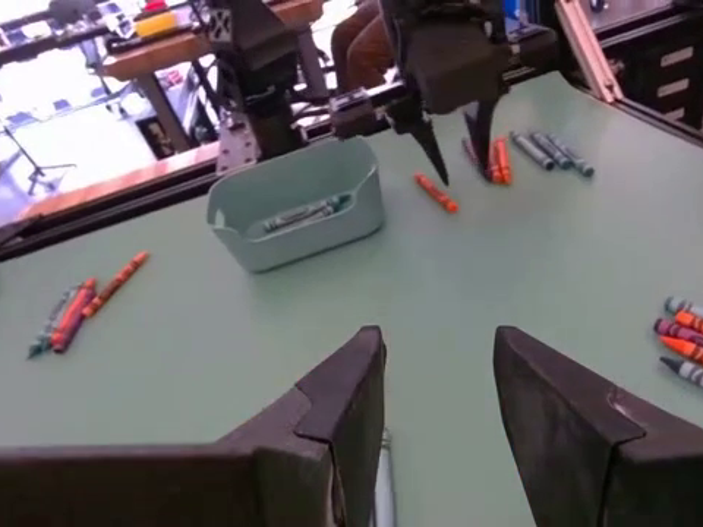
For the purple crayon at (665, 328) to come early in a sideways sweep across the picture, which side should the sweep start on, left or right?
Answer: Right.
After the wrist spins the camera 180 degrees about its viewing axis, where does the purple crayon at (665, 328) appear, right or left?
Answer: Left.
